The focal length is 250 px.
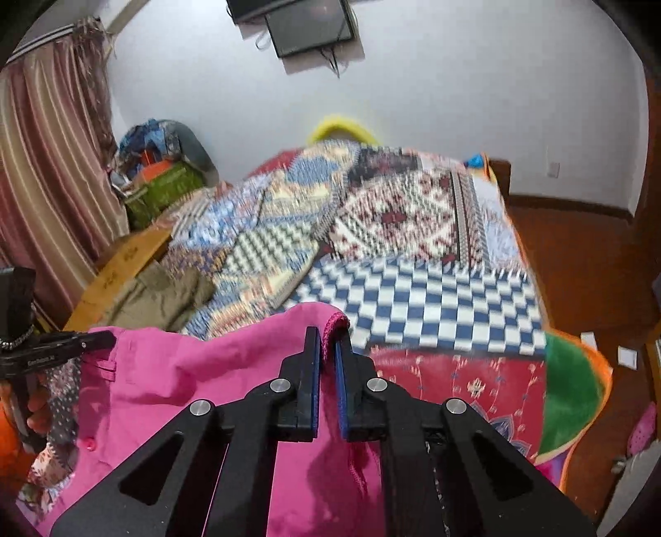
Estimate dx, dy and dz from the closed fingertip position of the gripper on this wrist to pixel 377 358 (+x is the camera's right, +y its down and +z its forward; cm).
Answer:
(4.4, 3.4, 7.1)

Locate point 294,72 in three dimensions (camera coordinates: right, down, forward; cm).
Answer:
(-14.5, -103.4, 100.8)

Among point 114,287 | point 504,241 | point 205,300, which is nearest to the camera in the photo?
point 504,241

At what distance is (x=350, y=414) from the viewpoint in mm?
69

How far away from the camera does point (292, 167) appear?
0.554 meters

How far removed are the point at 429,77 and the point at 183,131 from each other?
1.437m

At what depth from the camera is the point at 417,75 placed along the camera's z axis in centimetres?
88.2

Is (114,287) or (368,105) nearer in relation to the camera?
(114,287)

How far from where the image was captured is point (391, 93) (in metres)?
0.990

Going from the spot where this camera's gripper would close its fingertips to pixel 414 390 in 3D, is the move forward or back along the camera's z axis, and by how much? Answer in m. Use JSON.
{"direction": "forward", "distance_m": 0.043}

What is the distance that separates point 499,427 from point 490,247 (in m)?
0.204

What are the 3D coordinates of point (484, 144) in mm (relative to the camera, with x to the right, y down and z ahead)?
(849, -677, 1018)

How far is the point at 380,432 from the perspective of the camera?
6.5cm

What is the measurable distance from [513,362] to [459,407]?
15.1 centimetres

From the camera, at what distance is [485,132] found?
0.968 meters

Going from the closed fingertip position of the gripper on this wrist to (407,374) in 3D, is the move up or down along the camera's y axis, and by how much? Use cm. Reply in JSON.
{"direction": "down", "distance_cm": 4.3}

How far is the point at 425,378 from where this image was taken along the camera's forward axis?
0.177m

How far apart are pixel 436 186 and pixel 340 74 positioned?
1053mm

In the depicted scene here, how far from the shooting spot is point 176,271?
0.443 metres

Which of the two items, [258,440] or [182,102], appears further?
[182,102]

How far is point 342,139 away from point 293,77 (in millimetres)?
443

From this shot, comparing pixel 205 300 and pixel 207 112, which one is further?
pixel 207 112

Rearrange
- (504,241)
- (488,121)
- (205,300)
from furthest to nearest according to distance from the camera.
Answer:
(488,121), (205,300), (504,241)

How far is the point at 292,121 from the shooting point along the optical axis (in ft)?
4.010

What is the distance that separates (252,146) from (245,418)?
1.601 metres

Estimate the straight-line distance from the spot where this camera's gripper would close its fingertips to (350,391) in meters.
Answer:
0.051

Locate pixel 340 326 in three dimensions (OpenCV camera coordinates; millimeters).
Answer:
(8, 24, 115)
